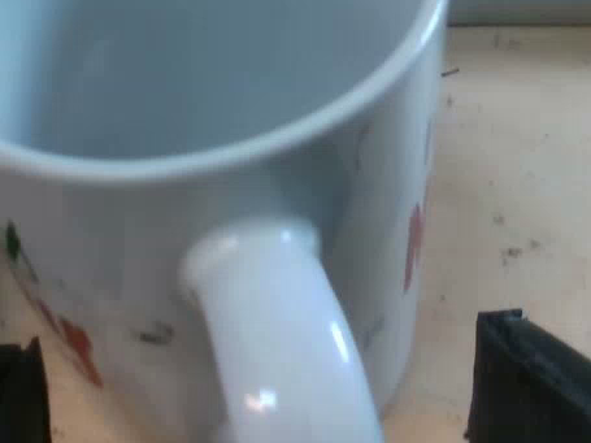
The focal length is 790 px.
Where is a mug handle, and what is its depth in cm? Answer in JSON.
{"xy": [281, 339], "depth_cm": 9.4}
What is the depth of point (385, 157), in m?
0.111
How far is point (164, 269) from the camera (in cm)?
10.9
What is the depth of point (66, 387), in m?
0.186
